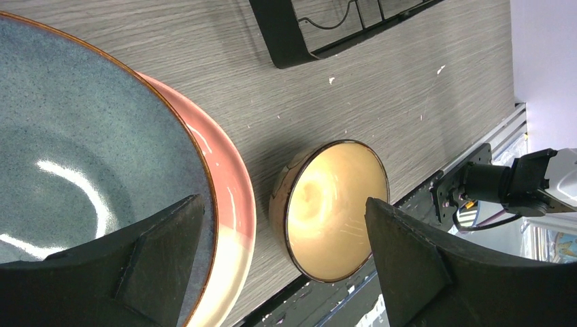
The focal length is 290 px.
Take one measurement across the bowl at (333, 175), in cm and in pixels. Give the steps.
True span ≈ 12.0 cm
Opposite edges: (304, 274), (348, 140)
Apparent span = √((348 - 304)² + (274 - 140)²) = 141 px
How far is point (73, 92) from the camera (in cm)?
14.6
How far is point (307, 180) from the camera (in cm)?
29.6
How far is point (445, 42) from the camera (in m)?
0.46
